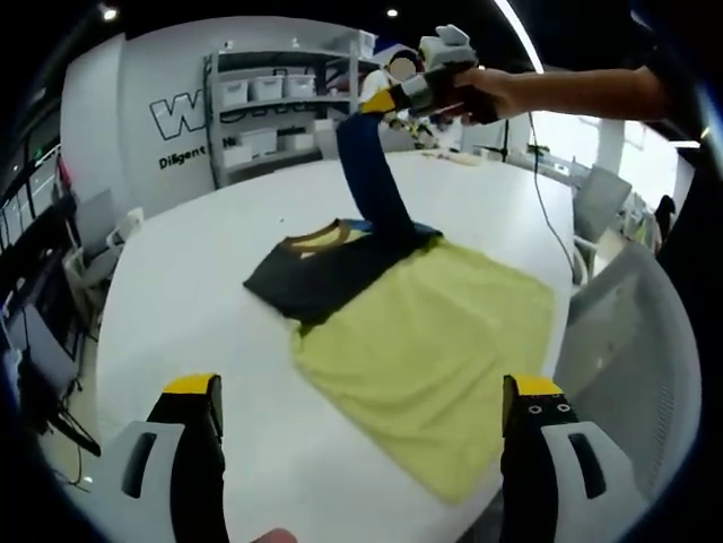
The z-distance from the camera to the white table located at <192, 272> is 0.364 m.
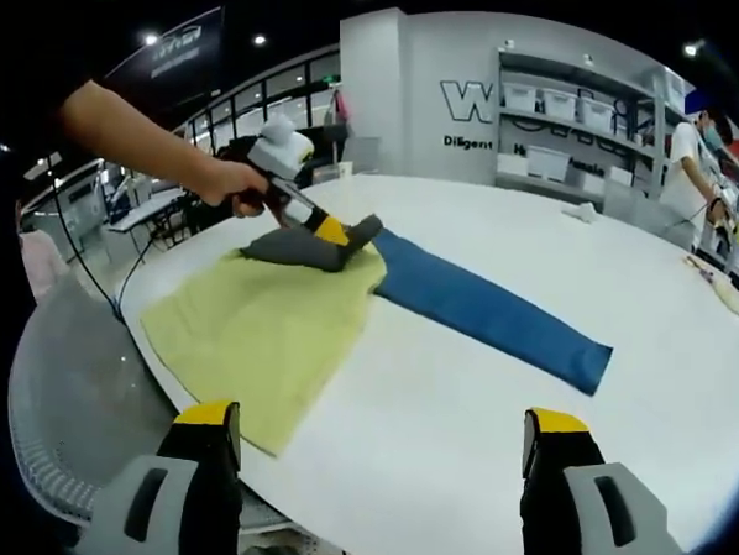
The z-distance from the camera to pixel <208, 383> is 0.217 m.
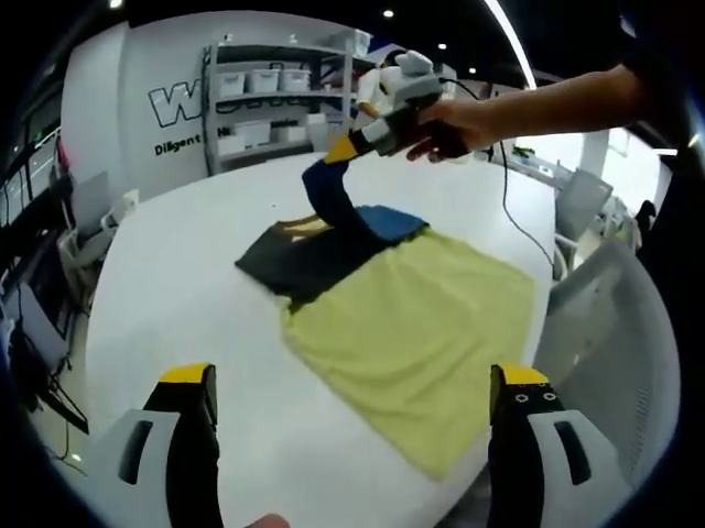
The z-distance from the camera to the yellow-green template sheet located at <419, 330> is 0.251 m.
